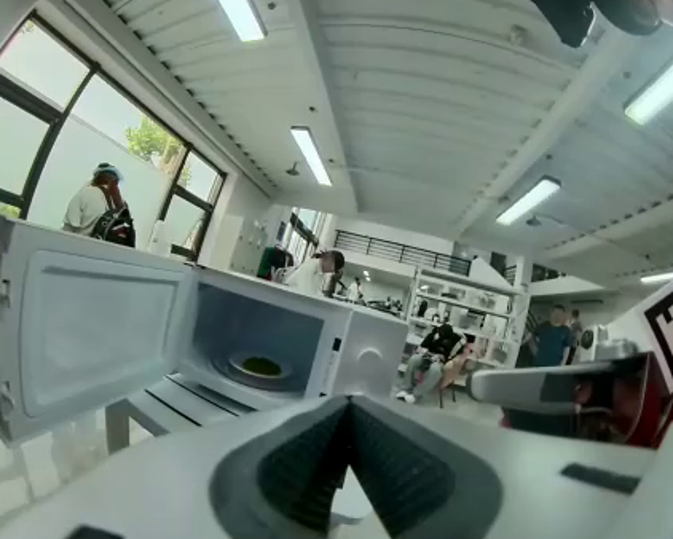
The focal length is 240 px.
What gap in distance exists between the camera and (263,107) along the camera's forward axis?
2.009 metres

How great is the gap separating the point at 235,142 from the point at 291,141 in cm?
82.6

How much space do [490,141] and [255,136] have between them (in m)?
2.412

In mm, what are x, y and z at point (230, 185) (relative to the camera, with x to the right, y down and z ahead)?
(-1439, -1138, 3045)

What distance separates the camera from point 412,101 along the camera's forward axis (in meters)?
1.522

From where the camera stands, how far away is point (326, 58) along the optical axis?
1.297 m

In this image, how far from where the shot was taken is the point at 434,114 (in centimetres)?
157.8

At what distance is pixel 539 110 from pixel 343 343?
2.036 m

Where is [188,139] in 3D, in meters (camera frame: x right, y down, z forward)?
(-1.679, -1.479, 2.327)

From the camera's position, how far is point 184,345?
0.444 meters

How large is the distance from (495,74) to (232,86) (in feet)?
6.846

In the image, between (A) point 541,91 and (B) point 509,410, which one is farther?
(A) point 541,91

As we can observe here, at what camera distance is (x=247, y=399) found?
40.6 cm

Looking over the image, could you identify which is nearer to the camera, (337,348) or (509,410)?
(509,410)

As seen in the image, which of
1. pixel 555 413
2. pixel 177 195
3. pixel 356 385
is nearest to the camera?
pixel 555 413

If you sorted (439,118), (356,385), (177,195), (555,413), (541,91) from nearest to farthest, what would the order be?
(555,413)
(356,385)
(541,91)
(439,118)
(177,195)

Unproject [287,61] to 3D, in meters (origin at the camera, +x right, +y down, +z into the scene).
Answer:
(-0.367, -1.514, 1.427)

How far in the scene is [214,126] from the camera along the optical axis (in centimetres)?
237.2

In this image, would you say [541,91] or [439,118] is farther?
[439,118]

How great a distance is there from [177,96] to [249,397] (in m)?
2.738

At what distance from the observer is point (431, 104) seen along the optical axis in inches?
59.03

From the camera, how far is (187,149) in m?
2.388

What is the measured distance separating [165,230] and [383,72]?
2358 millimetres
